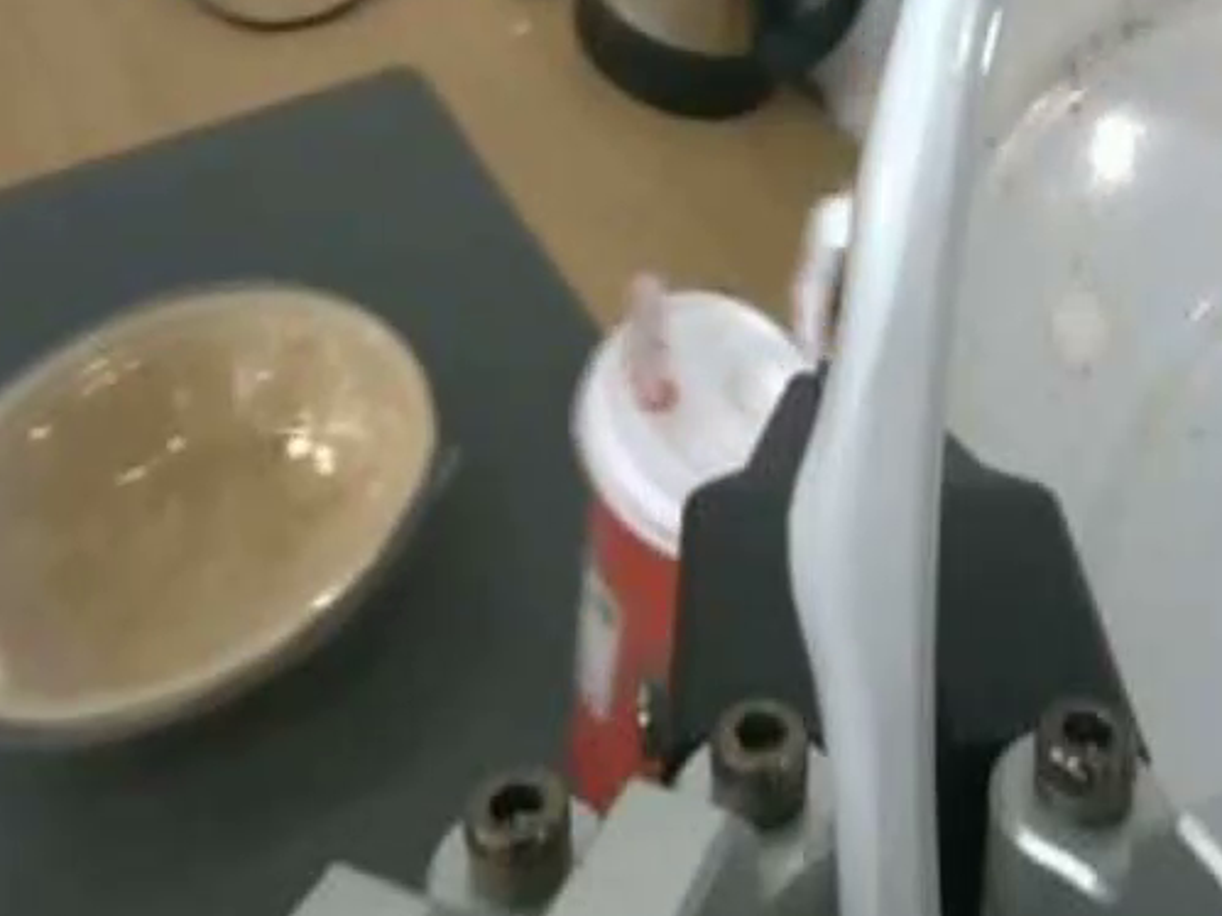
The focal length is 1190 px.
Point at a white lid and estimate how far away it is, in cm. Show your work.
Pixel: (723, 361)
Edges: (600, 496), (747, 306)
Apparent size = sqrt((747 - 600)^2 + (496 - 306)^2) = 240 px
True size: about 8.0 cm
Depth = focal length * true size / apparent size = 1190 * 8.0 / 240 = 39.7 cm
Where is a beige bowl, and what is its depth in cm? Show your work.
Pixel: (145, 527)
Edges: (59, 351), (262, 675)
Apparent size = sqrt((262 - 59)^2 + (675 - 351)^2) = 382 px
True size: about 15.2 cm
Depth = focal length * true size / apparent size = 1190 * 15.2 / 382 = 47.4 cm
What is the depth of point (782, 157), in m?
0.84
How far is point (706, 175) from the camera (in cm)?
80.4
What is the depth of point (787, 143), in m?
0.85
